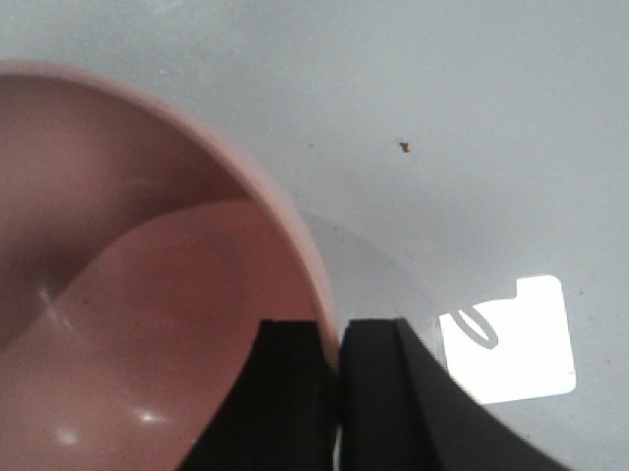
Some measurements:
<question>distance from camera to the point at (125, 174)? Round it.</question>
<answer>approx. 16 cm</answer>
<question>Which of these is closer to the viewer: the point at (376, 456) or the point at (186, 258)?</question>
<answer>the point at (376, 456)</answer>
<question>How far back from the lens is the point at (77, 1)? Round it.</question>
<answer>approx. 20 cm</answer>
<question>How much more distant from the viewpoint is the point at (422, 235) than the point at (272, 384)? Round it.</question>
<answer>approx. 10 cm</answer>
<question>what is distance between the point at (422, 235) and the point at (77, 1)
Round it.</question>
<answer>approx. 15 cm</answer>
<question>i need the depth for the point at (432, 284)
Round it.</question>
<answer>approx. 20 cm</answer>
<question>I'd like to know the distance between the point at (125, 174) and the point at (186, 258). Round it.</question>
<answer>approx. 3 cm</answer>
